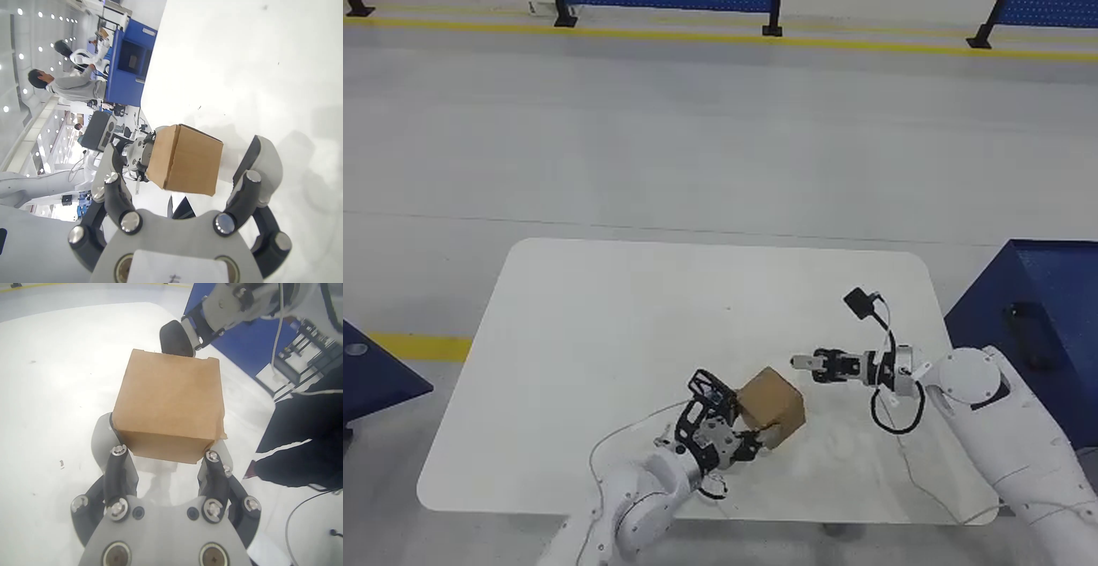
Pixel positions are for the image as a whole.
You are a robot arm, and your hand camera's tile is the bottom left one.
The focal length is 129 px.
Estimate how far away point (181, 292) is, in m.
2.76
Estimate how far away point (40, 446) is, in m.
0.16
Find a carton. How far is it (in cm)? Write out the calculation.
Position in the image: (171, 397)
Edge pixels: (116, 401), (224, 413)
Span in pixels = sqrt((224 - 116)**2 + (413 - 401)**2) = 109 px
True span ~ 7.5 cm
Depth = focal length * true span / span in pixels = 129 * 7.5 / 109 = 8.9 cm
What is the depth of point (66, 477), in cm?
15.6
